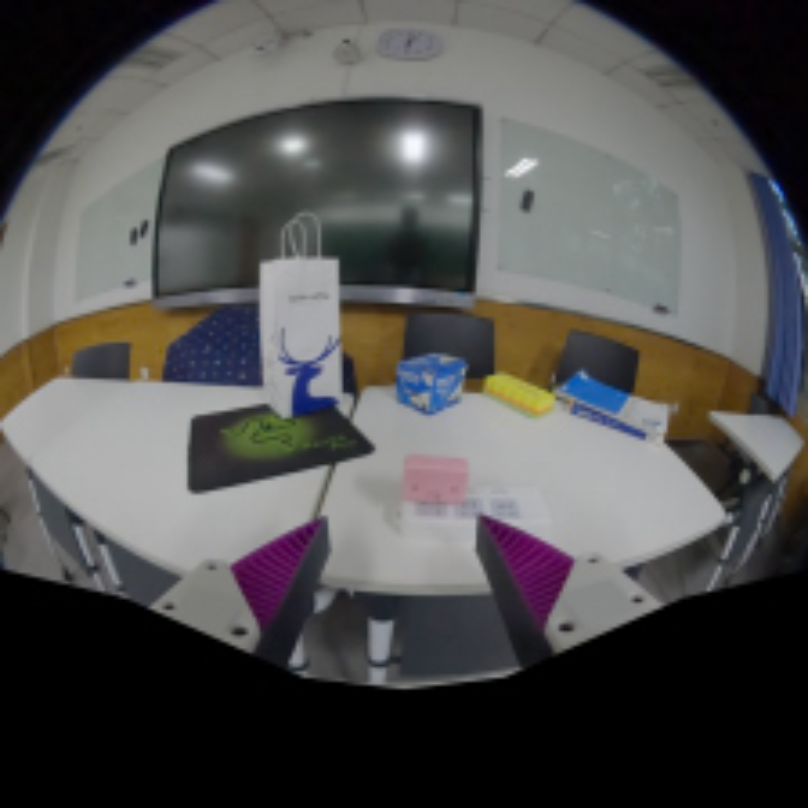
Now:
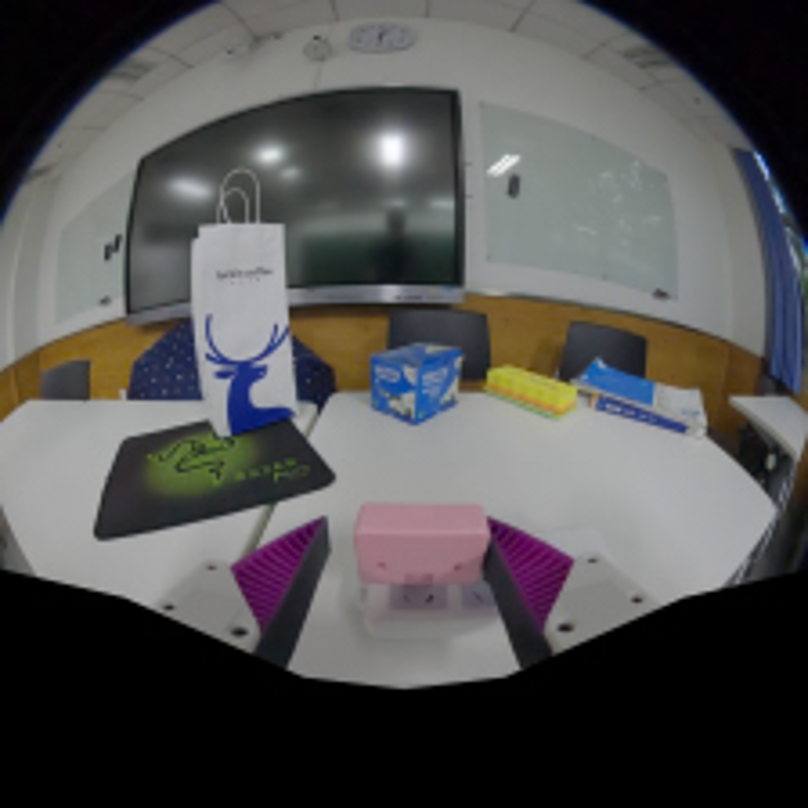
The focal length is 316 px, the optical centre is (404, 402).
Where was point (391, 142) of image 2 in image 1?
[413, 153]
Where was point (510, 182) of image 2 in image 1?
[525, 196]
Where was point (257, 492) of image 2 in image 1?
[322, 456]
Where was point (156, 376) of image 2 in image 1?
[195, 360]
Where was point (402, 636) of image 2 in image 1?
[421, 536]
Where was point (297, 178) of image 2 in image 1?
[327, 183]
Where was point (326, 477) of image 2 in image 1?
[369, 448]
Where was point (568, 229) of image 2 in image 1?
[575, 243]
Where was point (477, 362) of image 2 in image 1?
[482, 362]
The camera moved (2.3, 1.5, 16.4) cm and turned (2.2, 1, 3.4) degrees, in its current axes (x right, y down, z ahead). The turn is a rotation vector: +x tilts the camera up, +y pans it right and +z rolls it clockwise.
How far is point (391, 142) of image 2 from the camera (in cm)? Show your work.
In image 1: (413, 153)
Lens distortion: too large to triangulate
Depth by eye ≈ 102.5 cm
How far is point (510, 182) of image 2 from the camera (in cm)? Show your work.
In image 1: (525, 196)
Lens distortion: too large to triangulate
Depth by eye ≈ 120.0 cm
